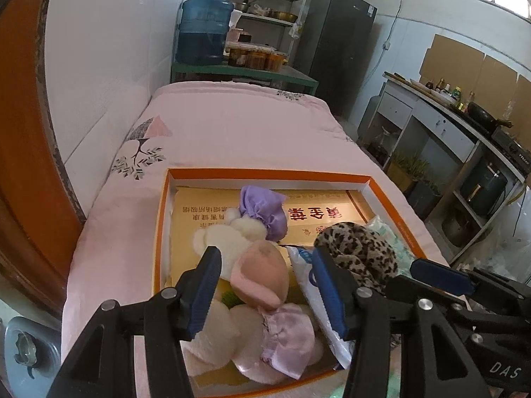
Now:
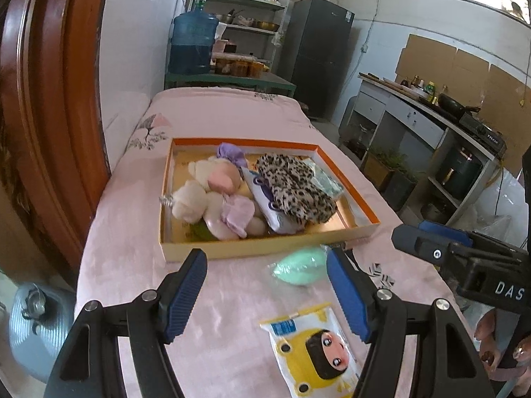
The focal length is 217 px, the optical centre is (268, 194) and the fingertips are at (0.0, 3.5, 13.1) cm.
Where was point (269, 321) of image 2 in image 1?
out of view
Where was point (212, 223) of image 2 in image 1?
[247, 368]
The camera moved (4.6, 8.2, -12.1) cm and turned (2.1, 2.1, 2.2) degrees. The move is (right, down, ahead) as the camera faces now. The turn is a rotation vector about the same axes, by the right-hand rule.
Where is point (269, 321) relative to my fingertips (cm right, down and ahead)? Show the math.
Match in image 1: out of view, so can't triangulate
Estimated depth ≈ 18.1 cm
Right of the camera ≈ 0.1 cm
Down from the camera ≈ 12.0 cm
Offset = (right, down, depth) − fingertips = (0.1, 12.0, 18.1) − (0.0, 3.5, 13.1) = (0.1, 8.5, 5.0) cm
If I closed now, would that point be between the fingertips? no
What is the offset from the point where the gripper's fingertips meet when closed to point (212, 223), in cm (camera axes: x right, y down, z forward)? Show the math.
Match in image 1: (247, 368)
Lens distortion: too large to triangulate
Estimated depth ≈ 22.0 cm
Right of the camera ≈ -5.9 cm
Down from the camera ≈ 3.0 cm
Offset = (right, down, depth) − fingertips = (-5.9, 3.0, 22.0) − (0.0, 3.5, 13.1) = (-5.9, -0.5, 8.9) cm
If I closed now, would that point be between the fingertips? no
